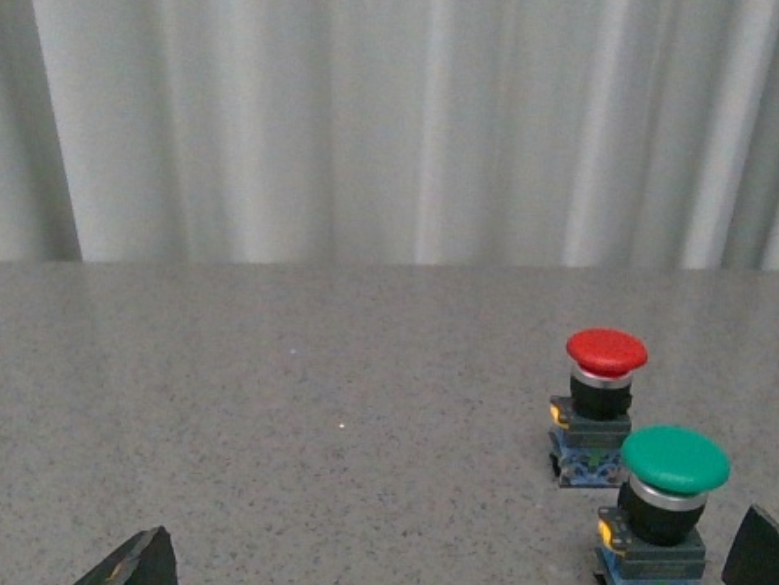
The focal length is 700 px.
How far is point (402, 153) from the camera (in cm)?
63.6
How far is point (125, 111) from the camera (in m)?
0.62
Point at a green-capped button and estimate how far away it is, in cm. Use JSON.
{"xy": [676, 461], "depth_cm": 25.8}
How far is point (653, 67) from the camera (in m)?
0.60
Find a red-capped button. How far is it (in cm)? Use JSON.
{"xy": [606, 352], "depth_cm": 33.6}
